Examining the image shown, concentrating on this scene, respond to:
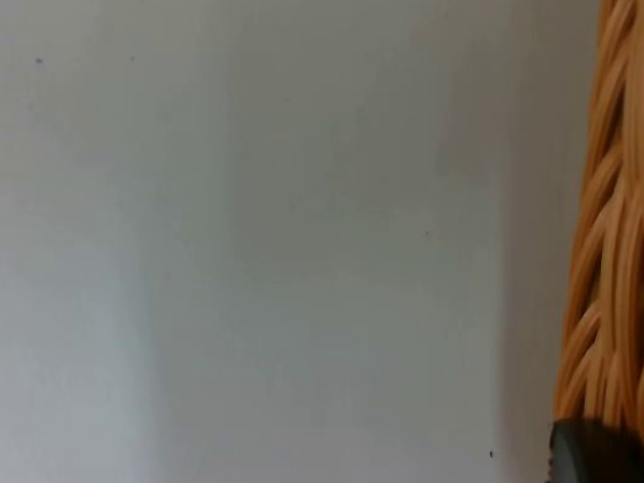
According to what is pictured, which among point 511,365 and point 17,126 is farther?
point 511,365

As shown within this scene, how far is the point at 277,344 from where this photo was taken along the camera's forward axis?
0.199 meters

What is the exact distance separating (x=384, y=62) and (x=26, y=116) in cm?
8.5

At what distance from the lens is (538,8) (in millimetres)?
200

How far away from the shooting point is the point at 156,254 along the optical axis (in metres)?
0.185

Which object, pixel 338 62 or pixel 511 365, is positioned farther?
pixel 511 365

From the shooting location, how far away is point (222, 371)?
19.6 cm

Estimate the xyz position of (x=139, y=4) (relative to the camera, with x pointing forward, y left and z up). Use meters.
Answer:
(0.172, 0.041, 0.053)

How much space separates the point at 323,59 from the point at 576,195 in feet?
0.277

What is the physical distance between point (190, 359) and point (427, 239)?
71 millimetres

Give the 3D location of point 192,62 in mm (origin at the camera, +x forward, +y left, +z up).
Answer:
(178, 30, 42)

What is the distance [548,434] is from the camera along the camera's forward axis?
231 mm

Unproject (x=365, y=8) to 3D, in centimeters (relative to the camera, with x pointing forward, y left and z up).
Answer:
(18.7, -1.1, 5.7)

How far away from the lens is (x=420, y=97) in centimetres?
19.6

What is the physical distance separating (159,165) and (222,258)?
0.090 ft

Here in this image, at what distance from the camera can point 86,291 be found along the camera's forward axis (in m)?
0.182

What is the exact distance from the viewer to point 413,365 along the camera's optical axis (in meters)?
0.213

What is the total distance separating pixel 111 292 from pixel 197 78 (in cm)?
5.5

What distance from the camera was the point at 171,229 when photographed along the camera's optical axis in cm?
18.5

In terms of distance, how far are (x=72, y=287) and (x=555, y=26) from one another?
0.462ft

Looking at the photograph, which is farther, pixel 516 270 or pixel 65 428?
pixel 516 270
